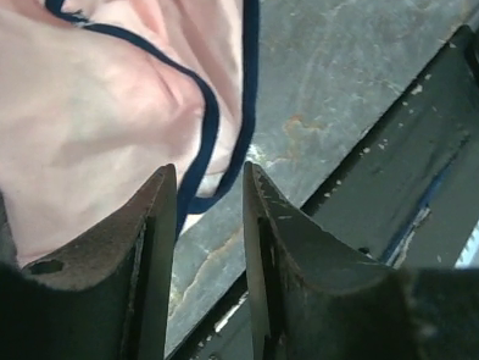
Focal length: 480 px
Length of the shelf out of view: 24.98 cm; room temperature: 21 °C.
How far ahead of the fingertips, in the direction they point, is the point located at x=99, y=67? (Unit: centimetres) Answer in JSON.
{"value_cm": 5.8}
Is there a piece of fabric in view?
Yes, there is a piece of fabric in view.
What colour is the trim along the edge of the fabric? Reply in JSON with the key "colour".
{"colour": "dark blue"}
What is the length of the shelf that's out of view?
The shelf is 24.98 cm long.
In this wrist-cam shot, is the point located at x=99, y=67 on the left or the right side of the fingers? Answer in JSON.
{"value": "left"}
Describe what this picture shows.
A gripper's two dark fingers reach toward a pale pink cloth with dark blue edging, lying on a grey, stained surface next to a dark object.
